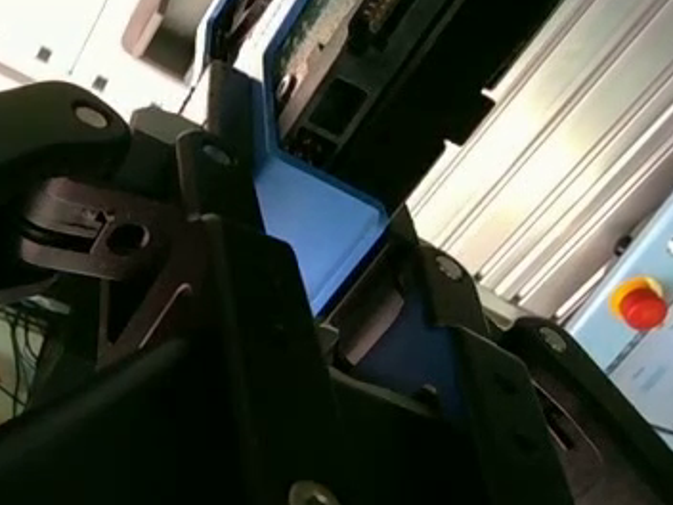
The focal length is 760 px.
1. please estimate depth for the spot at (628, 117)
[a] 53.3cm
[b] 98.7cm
[a]
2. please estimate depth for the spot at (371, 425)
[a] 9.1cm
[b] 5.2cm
[a]
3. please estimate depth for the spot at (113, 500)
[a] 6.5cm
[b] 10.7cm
[a]
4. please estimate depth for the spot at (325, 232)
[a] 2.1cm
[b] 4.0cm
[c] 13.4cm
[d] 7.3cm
[c]
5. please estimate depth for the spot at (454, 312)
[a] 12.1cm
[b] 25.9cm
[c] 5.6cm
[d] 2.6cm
[a]
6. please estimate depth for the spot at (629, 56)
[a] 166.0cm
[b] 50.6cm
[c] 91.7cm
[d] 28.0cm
[b]
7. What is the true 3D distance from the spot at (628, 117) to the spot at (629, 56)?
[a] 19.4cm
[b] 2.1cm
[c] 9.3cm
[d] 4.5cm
[d]
